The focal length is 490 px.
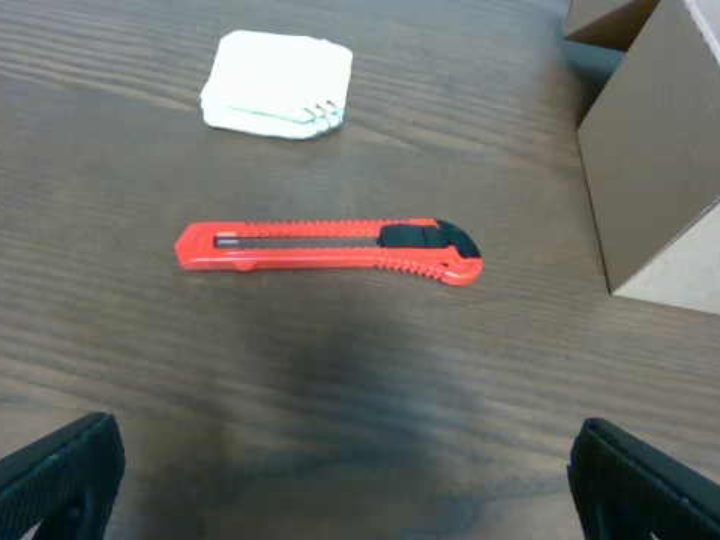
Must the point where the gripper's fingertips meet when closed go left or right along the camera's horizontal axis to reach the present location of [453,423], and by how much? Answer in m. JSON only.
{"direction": "right", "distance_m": 0.043}

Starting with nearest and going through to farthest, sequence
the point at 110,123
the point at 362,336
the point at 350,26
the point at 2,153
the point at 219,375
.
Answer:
the point at 219,375 < the point at 362,336 < the point at 2,153 < the point at 110,123 < the point at 350,26

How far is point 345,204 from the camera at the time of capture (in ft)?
0.86

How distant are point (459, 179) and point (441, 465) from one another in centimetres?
16.4

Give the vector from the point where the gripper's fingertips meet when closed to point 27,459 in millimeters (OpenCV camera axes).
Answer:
(-46, -5, -24)

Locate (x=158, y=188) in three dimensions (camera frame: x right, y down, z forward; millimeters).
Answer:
(-104, -42, 248)

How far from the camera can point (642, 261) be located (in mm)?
237

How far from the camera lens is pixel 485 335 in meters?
0.23

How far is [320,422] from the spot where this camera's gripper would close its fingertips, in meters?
0.11

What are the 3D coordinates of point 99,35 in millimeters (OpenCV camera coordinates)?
(-170, -154, 311)

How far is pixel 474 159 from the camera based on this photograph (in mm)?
301

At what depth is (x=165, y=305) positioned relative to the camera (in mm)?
213

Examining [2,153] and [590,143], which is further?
[590,143]

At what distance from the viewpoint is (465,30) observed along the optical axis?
38.7 centimetres

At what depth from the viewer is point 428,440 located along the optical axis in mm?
200

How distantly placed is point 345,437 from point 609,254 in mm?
175

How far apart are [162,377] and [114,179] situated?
0.376ft

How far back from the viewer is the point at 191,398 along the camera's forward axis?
19.3 centimetres

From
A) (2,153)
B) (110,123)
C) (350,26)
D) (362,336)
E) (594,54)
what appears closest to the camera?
(362,336)

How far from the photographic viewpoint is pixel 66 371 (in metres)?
0.19

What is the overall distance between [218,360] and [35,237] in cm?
10.7

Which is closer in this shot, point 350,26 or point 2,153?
point 2,153

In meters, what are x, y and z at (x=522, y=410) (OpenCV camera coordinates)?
(0.071, 0.061, 0.214)

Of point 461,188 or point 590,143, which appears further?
point 590,143

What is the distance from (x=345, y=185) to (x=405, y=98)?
0.307 ft

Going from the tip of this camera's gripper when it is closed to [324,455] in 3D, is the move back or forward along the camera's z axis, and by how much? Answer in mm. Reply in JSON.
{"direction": "forward", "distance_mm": 94}
